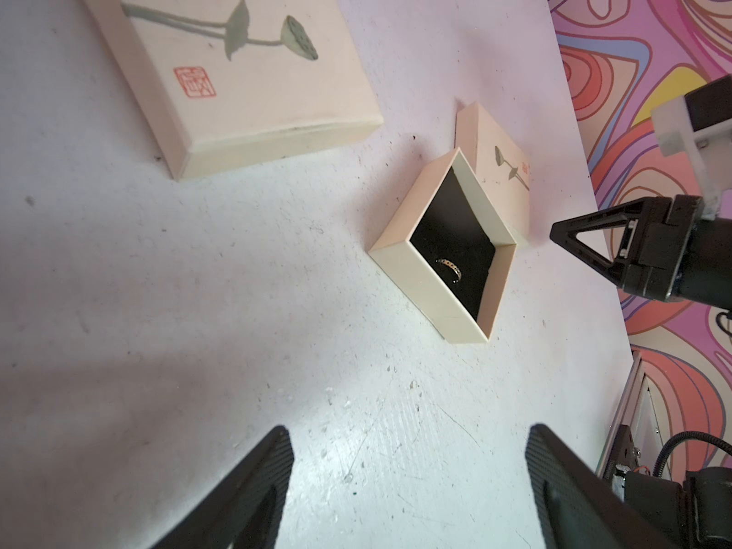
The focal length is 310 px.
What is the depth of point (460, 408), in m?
0.21
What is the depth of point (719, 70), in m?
0.45
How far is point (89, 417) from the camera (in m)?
0.09
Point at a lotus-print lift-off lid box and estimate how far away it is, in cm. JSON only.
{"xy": [247, 77], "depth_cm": 10.5}
